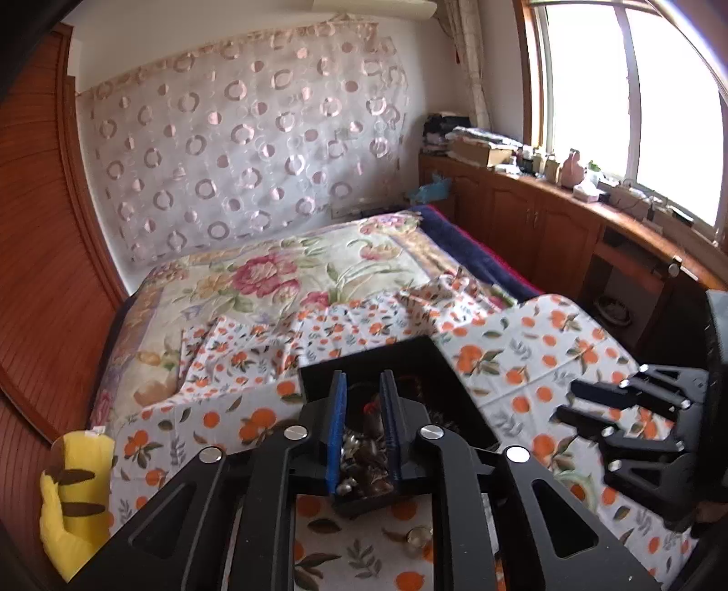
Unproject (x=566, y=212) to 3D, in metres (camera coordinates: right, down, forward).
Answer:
(0.956, -0.458, 1.004)

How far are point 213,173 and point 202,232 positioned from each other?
427 mm

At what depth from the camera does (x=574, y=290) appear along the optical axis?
1097 mm

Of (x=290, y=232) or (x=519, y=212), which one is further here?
(x=290, y=232)

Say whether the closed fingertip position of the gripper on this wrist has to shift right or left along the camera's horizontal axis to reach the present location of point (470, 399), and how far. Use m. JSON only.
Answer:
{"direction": "right", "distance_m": 0.084}

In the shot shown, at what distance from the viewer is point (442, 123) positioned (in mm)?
1636

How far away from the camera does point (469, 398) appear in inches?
7.95

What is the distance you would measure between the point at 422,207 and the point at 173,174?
161.6 cm

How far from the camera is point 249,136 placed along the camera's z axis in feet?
4.798

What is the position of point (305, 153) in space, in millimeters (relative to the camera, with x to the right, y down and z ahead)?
(-400, -1067, 1681)

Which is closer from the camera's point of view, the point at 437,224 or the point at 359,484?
the point at 359,484

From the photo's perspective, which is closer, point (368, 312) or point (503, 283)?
point (368, 312)

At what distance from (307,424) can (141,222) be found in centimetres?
215.3

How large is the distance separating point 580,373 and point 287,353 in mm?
607

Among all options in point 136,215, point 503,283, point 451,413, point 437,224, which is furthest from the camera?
point 136,215

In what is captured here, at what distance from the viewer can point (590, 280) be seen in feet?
3.422

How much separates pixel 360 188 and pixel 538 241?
1.292 m

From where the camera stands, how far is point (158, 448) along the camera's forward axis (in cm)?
22.0

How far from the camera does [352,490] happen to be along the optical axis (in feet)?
0.578

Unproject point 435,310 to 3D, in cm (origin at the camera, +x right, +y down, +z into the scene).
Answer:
(18.3, 0.3, 69.6)

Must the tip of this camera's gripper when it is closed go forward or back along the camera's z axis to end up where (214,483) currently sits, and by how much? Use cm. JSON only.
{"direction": "back", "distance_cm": 7.9}

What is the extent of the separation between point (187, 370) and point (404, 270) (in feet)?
2.494

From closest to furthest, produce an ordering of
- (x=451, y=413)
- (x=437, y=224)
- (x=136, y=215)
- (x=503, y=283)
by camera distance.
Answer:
(x=451, y=413)
(x=503, y=283)
(x=437, y=224)
(x=136, y=215)

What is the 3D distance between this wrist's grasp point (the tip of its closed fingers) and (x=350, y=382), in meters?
0.138

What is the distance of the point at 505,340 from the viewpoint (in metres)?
0.318

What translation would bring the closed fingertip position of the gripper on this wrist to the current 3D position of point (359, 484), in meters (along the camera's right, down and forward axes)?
(-0.003, 0.098, 0.052)

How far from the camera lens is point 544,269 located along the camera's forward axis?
125.5 cm
